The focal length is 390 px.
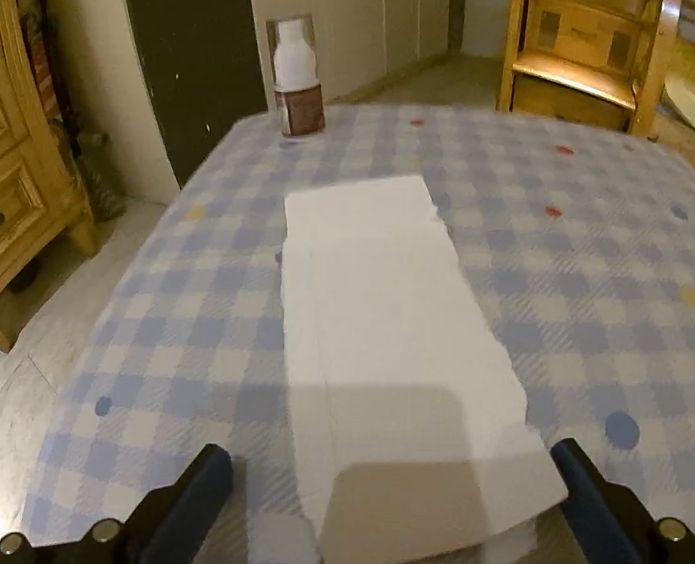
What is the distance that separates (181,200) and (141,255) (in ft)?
0.17

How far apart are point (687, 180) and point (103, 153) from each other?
1359 mm

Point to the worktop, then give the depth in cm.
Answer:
[614,306], 14.3 cm

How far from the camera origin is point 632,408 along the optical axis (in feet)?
0.36

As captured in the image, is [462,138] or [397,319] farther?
[462,138]

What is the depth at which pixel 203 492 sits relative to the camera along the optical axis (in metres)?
0.09

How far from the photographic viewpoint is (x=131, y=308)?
172mm

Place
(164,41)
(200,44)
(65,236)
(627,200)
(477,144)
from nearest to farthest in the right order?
(627,200)
(477,144)
(164,41)
(200,44)
(65,236)

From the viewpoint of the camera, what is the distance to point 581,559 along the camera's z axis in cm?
7.7

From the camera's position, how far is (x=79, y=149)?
0.96 metres

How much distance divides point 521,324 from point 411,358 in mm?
46

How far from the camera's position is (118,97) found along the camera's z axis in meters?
0.83

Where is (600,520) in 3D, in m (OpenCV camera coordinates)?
(0.058, 0.054, 0.064)

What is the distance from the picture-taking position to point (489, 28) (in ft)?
6.72

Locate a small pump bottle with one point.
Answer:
[298,83]

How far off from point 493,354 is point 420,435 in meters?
0.04

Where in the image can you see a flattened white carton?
(390, 351)

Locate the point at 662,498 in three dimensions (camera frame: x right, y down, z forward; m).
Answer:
(0.103, 0.068, 0.083)

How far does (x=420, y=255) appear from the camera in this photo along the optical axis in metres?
0.17

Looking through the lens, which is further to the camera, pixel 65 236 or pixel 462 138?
pixel 65 236
